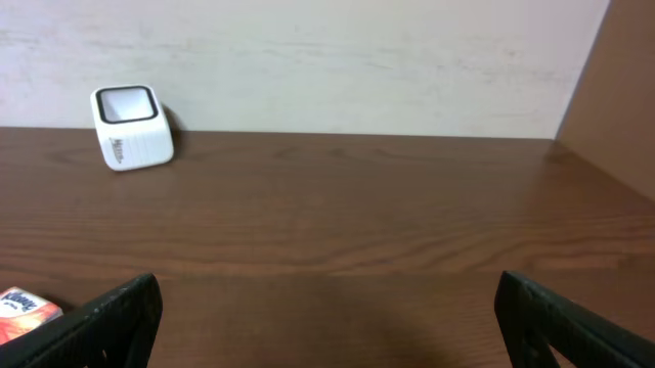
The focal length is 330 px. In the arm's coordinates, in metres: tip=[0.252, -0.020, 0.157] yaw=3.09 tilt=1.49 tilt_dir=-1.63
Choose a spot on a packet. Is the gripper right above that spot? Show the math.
Packet: pixel (26, 311)
Going straight down, the gripper lands: below the picture
Offset right in the picture ≈ -0.207 m
Offset up in the picture ≈ 0.091 m
Picture right, in the arm's axes = (cos(yaw), sin(yaw)) = (cos(3.09), sin(3.09)) = (-0.999, 0.052)
Picture up, in the arm's axes = (-sin(yaw), cos(yaw)) = (-0.052, -0.999)
Move = offset right × picture right + offset up × picture up = -0.207 × (-0.999, 0.052) + 0.091 × (-0.052, -0.999) = (0.202, -0.102) m
Goal = tip + move = (0.252, -0.020) + (0.202, -0.102) = (0.454, -0.122) m
Length of the move = √(0.202² + (-0.102)²) = 0.226 m
Lined up (within 0.02 m)? 0.226 ≥ 0.02, so no
